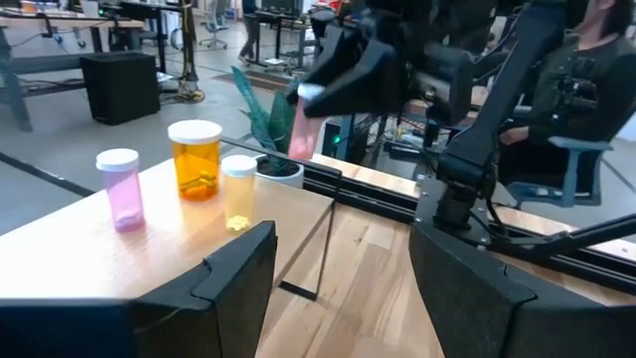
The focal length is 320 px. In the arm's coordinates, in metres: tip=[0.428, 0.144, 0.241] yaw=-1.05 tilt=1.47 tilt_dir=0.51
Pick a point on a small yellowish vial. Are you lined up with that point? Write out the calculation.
Small yellowish vial: pixel (238, 194)
Going straight down, the gripper lands: below the picture
Error right in the picture ~ -0.068 m
Error up in the picture ~ 0.142 m
Picture right, in the arm's axes = (cos(yaw), sin(yaw)) = (cos(-1.05), sin(-1.05)) = (0.498, -0.867)
Picture up, in the arm's axes = (-sin(yaw), cos(yaw)) = (0.867, 0.498)
Move = error right * picture right + error up * picture up = -0.068 * (0.498, -0.867) + 0.142 * (0.867, 0.498) = (0.089, 0.130) m
Target = tip + move = (0.428, 0.144) + (0.089, 0.130) = (0.517, 0.274) m
Distance to move = sqrt(0.089**2 + 0.130**2) = 0.158 m
Lined up (within 0.02 m)? 0.158 >= 0.02, so no
